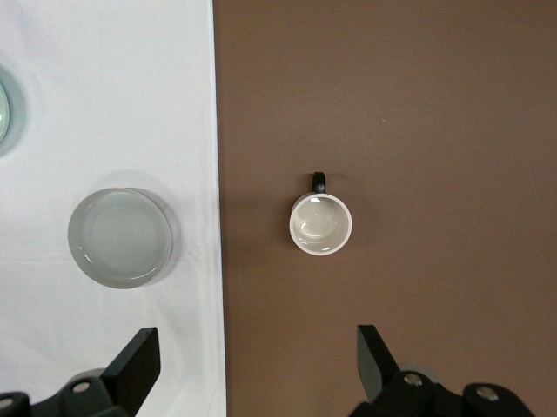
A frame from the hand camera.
[request] How much more must the gripper move forward for its fingers to be level with the white mug @ (321, 225)? Round it.
[reply] 17 inches
[request] does the gripper's pointing line pass within 1.6 inches of the white mug @ (321, 225)
Yes or no?
[reply] no
